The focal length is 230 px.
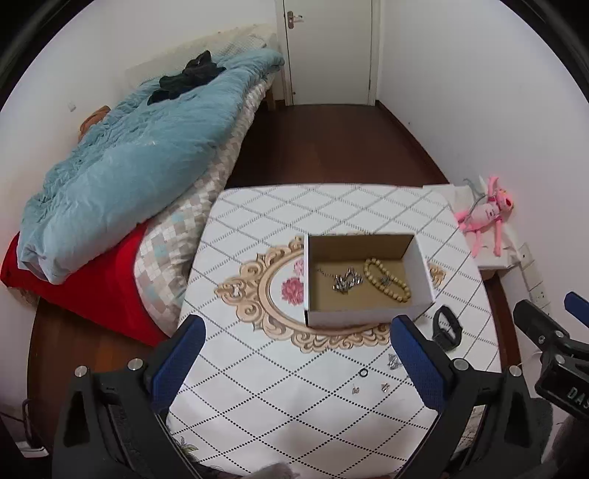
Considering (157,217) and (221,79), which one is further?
(221,79)

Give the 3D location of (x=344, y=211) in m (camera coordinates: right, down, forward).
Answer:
(0.098, -0.079, 0.448)

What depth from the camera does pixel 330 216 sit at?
0.443m

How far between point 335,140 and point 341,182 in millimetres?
492

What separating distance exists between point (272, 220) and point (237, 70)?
1099 mm

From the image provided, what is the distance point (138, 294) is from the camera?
0.357 m

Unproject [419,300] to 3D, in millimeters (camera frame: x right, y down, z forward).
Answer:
(185, 75, 297)

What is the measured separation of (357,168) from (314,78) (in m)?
1.232

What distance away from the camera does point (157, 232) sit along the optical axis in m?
0.405

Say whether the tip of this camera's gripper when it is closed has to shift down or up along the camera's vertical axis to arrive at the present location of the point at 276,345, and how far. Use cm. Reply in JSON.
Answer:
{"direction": "down", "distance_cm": 10.3}

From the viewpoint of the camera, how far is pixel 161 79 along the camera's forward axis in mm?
970

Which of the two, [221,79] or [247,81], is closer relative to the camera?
[221,79]

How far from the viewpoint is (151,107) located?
926mm

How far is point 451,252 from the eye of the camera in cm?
37.3

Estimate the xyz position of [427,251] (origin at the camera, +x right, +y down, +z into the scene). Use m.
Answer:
(0.250, 0.002, 0.379)

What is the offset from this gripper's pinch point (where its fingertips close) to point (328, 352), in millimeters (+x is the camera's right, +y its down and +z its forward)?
(47, 110, 166)

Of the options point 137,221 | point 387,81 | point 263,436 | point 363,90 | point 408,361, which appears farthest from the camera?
point 363,90

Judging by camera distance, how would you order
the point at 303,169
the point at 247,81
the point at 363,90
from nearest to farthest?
the point at 247,81
the point at 303,169
the point at 363,90

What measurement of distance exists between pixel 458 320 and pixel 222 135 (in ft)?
2.294

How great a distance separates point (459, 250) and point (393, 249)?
17.5 cm

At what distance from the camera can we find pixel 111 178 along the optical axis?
332mm

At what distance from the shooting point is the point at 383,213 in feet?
1.441

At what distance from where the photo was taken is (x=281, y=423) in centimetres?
23.9

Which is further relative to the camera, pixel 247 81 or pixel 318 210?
pixel 247 81

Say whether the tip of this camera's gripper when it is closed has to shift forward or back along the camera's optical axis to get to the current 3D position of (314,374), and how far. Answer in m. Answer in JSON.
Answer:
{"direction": "forward", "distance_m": 0.149}

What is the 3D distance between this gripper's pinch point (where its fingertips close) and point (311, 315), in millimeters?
156

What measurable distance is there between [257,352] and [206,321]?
98 mm
